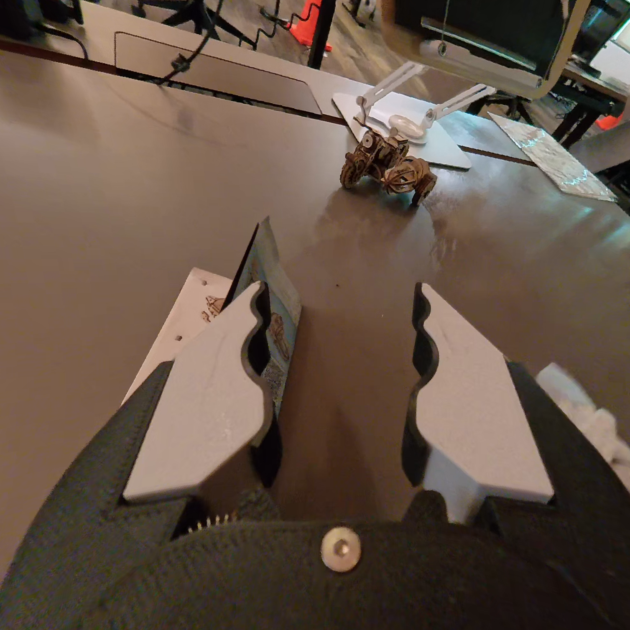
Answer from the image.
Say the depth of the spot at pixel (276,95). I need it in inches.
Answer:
19.4 in
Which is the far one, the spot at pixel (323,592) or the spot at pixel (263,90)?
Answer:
the spot at pixel (263,90)
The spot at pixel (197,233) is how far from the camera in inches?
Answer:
11.8 in
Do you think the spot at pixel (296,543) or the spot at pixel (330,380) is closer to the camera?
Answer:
the spot at pixel (296,543)
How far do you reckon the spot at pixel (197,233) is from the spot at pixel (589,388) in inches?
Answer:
16.3 in
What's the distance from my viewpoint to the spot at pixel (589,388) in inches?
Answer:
12.7 in
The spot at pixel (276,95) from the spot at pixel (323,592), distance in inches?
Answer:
22.5 in
